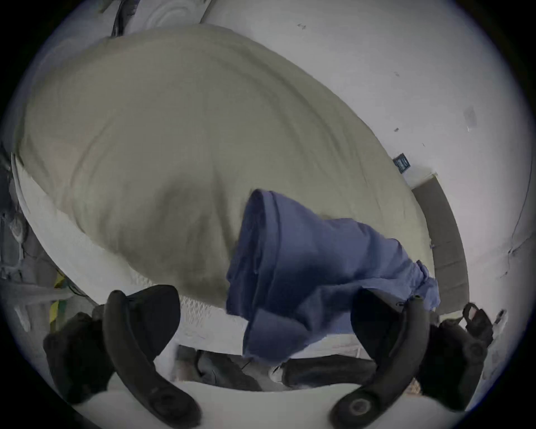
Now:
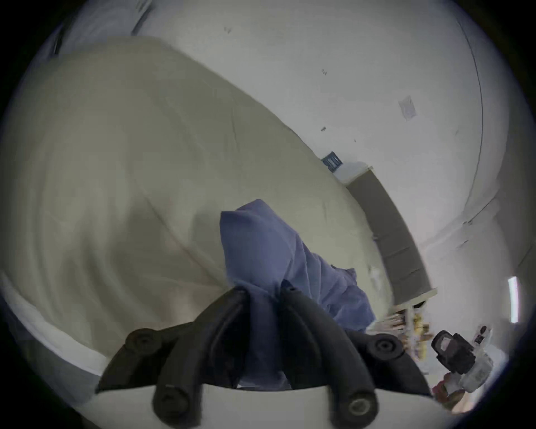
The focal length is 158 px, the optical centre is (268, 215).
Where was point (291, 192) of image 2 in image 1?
[386, 186]
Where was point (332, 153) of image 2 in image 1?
[402, 155]
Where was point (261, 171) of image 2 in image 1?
[369, 162]
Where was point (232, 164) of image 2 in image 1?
[354, 151]
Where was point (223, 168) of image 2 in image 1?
[351, 153]
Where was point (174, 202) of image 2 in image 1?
[337, 172]
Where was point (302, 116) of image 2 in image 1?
[378, 114]
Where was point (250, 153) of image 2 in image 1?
[358, 144]
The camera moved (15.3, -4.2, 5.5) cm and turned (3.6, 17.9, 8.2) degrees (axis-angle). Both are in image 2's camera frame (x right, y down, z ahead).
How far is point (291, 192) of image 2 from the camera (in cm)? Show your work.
Same point in image 1: (386, 186)
Lens distortion: too large to triangulate
Depth by eye: about 46.1 cm
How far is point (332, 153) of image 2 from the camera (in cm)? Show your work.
Same point in image 1: (402, 155)
Lens distortion: too large to triangulate
Depth by eye: about 125.5 cm
